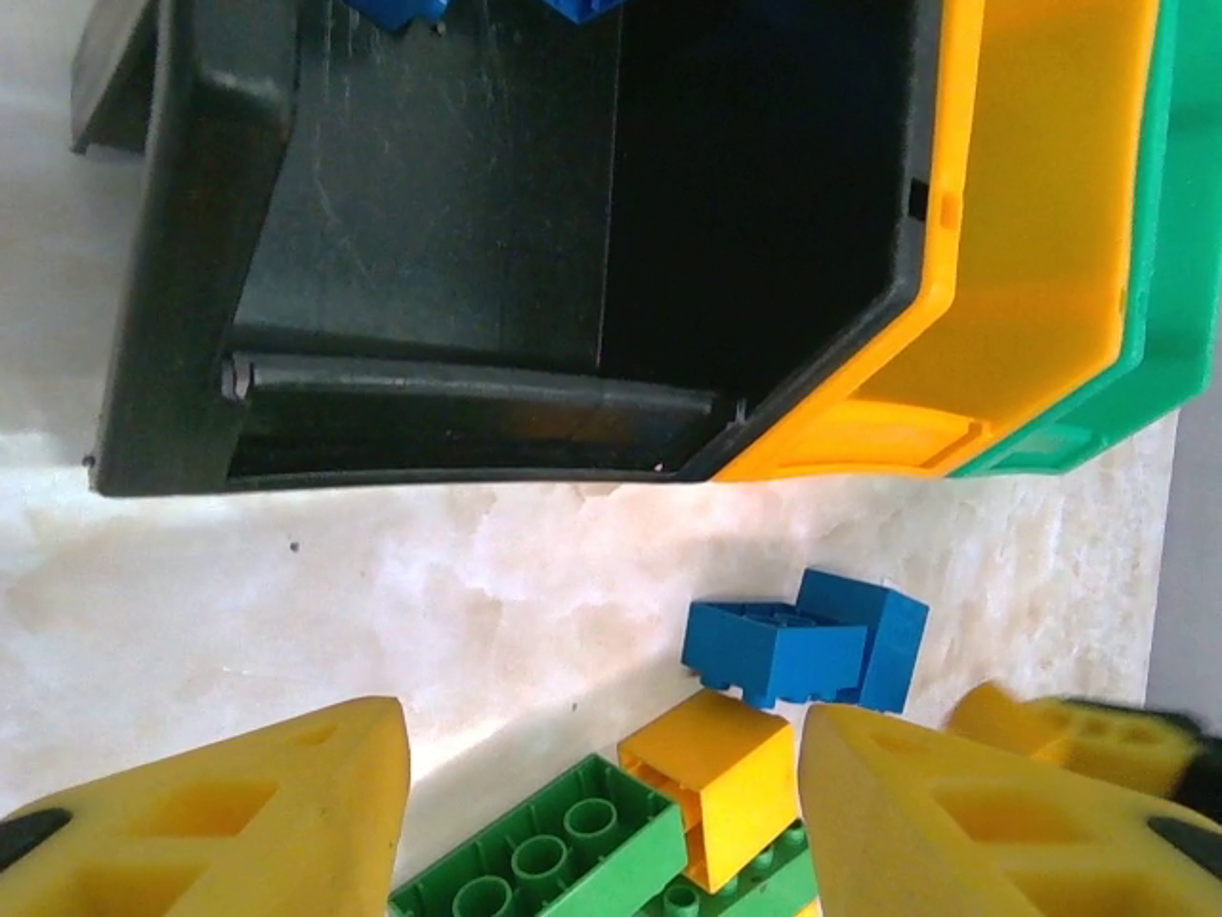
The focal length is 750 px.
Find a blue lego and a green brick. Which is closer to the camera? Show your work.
Blue lego: pixel (760, 648), depth ≈ 20.5 cm
Green brick: pixel (592, 845), depth ≈ 17.6 cm
Depths: 17.6 < 20.5
Closer: green brick
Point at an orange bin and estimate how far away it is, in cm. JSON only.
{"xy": [990, 348], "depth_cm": 23.4}
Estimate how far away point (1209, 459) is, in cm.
63.1
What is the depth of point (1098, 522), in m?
0.48
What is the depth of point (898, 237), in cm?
13.0
